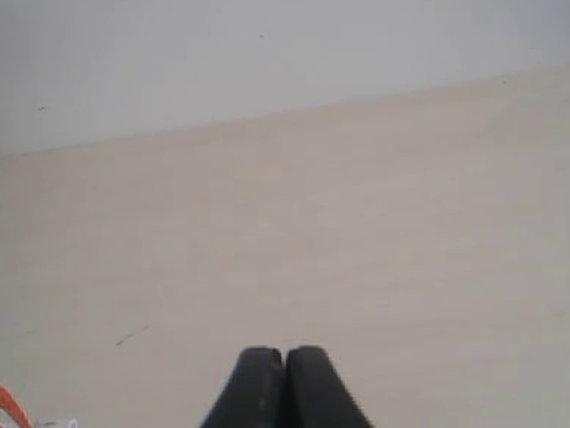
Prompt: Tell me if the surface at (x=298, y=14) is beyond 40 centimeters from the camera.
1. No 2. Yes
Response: 2.

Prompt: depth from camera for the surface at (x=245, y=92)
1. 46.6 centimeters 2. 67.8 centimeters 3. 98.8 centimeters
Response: 2.

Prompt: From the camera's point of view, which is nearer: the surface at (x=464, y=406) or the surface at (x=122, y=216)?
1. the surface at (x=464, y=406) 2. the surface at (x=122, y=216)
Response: 1.

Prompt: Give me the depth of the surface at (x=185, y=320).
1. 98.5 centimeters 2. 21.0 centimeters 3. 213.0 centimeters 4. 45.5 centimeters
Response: 4.

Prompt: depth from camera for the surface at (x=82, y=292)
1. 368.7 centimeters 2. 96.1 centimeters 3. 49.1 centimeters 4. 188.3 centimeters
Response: 3.

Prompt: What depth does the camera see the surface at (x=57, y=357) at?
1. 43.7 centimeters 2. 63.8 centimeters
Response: 1.

